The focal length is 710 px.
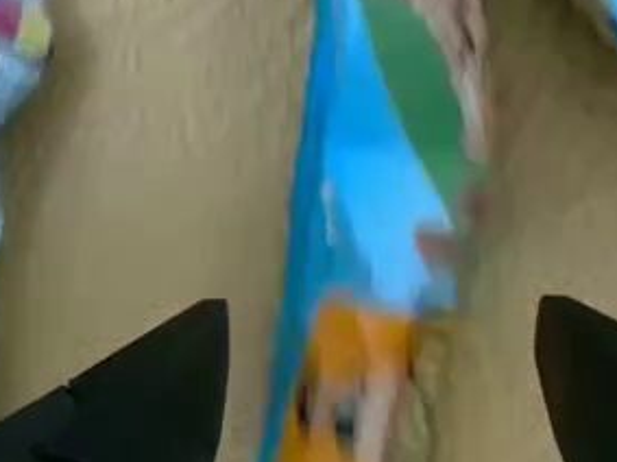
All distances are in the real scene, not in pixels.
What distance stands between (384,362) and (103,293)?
56mm

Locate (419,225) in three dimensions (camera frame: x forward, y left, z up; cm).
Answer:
(10.4, -1.6, 0.1)

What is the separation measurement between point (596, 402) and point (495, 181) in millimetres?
51

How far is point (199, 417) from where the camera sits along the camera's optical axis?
0.298 feet

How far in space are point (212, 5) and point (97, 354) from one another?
6.8 centimetres

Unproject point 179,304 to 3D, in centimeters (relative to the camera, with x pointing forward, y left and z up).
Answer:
(13.2, 2.4, -1.4)

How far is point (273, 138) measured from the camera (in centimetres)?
13.0

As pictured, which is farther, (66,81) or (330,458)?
(66,81)

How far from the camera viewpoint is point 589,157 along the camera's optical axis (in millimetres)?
127

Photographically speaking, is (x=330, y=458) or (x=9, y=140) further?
(x=9, y=140)

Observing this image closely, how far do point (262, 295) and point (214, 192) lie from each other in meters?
0.021

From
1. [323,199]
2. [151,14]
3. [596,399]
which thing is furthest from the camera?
[151,14]

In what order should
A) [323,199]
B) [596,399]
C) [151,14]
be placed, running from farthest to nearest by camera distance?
[151,14]
[323,199]
[596,399]

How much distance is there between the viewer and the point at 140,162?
0.130 metres

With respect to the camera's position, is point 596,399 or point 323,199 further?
point 323,199

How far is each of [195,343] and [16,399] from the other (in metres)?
0.064

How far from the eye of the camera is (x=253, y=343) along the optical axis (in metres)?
0.132

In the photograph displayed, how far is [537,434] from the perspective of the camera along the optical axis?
0.433 feet

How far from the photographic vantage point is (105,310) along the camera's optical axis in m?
0.132

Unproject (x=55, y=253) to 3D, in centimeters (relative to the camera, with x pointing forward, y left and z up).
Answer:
(13.1, 4.7, -0.4)

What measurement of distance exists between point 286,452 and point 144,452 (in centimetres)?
3.8

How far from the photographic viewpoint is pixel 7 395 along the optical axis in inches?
5.30

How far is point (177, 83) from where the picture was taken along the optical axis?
0.129 m
